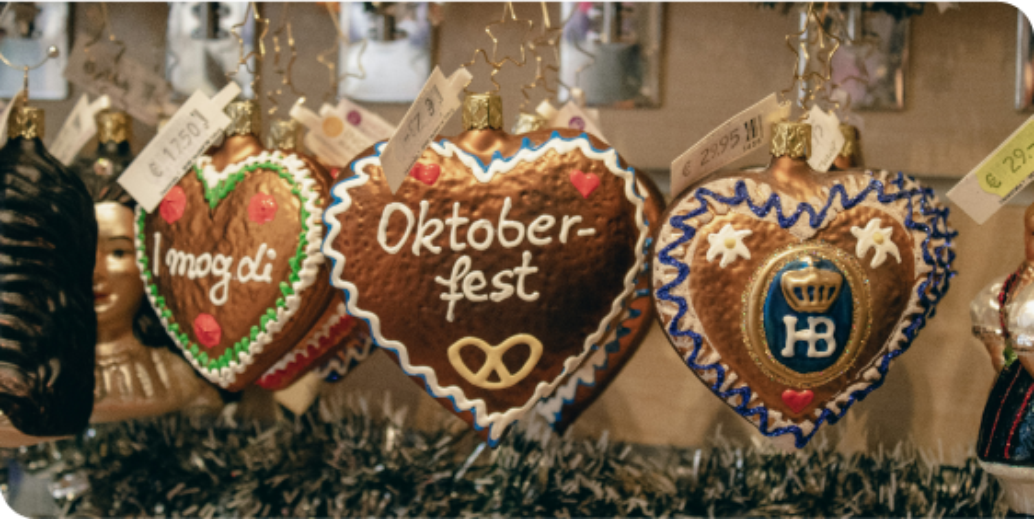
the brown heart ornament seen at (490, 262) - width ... 9.1 cm
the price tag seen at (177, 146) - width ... 1.4 cm
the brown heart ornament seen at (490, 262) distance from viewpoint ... 39.7 cm
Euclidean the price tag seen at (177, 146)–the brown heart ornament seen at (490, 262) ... 11.5 cm
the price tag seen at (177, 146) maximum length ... 4.8 cm
